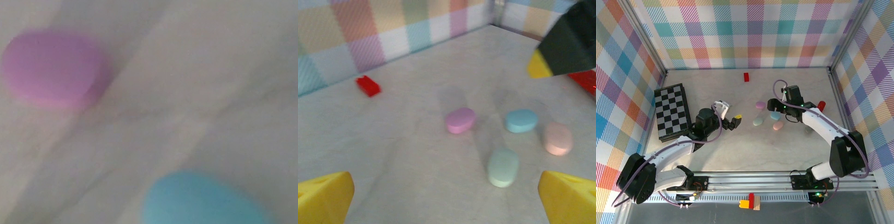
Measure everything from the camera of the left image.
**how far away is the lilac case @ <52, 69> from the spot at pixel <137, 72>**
About 4.6 centimeters apart.

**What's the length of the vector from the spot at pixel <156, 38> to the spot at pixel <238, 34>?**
About 4.3 centimeters.

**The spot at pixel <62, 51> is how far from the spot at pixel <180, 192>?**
Around 9.3 centimeters, point to point.

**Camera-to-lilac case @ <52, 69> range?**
About 22.0 centimeters.

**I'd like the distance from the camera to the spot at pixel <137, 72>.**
Somewhere near 23.5 centimeters.

